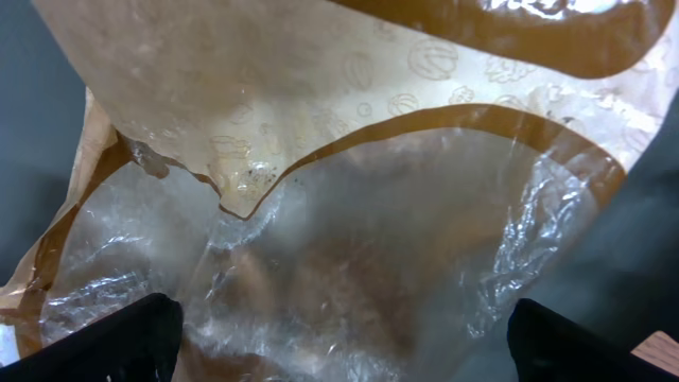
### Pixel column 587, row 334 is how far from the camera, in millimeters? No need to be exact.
about 71 mm

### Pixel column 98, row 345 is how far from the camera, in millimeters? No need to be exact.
about 67 mm

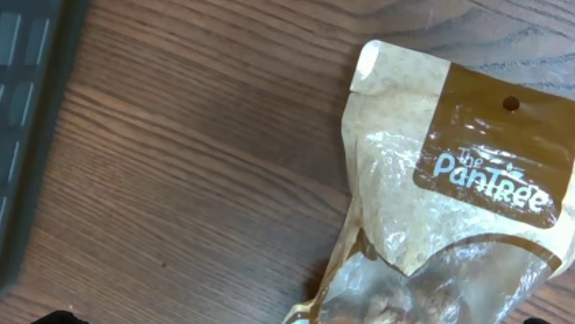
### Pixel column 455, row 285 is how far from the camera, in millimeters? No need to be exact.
about 223 mm

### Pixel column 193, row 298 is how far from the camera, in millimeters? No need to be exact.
about 305 mm

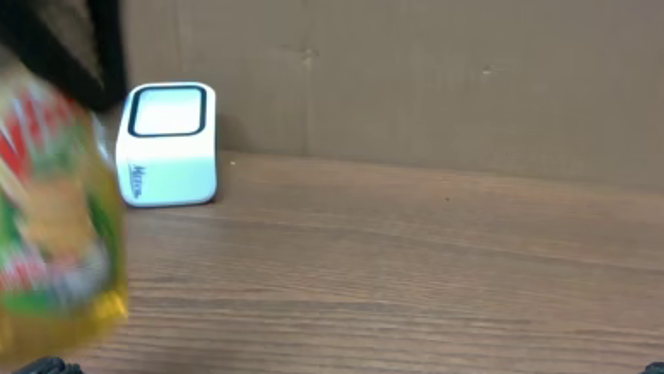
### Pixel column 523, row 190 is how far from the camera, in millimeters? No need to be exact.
about 577 mm

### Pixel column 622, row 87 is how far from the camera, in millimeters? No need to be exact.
about 544 mm

